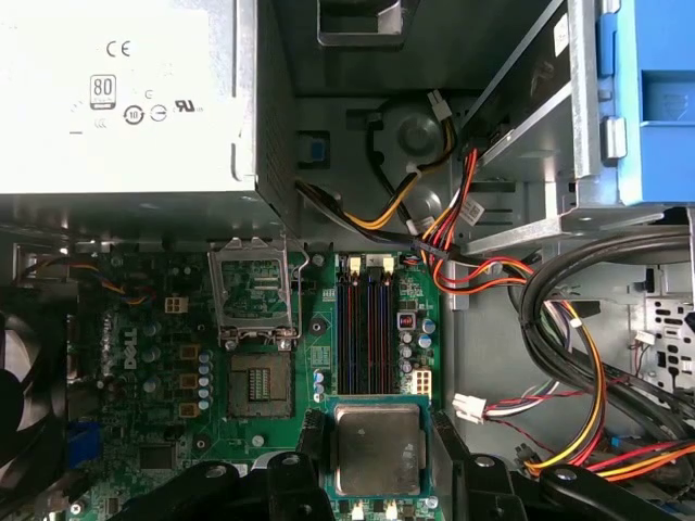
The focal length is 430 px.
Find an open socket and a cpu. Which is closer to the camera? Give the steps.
Open socket: pixel (258, 384), depth ≈ 27.6 cm
Cpu: pixel (378, 444), depth ≈ 14.8 cm
Comparison: 14.8 < 27.6
Closer to the camera: cpu
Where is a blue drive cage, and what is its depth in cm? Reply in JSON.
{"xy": [653, 103], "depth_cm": 13.7}
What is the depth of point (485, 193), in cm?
28.9
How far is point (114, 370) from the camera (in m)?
0.276
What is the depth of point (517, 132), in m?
0.199
